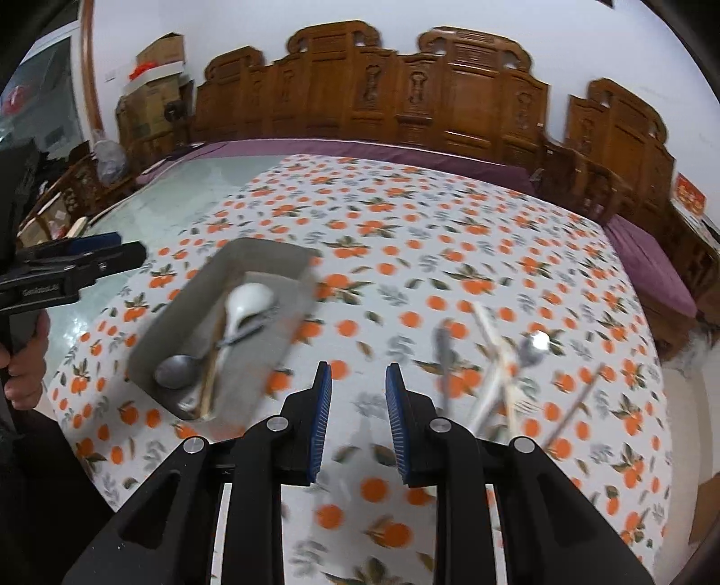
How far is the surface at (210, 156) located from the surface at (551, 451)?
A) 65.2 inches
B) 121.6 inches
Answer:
A)
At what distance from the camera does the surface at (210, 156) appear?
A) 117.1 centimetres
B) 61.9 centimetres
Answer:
A)
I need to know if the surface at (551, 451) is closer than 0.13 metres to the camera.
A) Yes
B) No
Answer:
B)
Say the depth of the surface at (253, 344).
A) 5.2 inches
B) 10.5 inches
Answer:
B)
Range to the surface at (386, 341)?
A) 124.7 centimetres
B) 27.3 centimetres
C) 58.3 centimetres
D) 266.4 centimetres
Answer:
B)
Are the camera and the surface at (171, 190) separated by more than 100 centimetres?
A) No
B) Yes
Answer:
A)
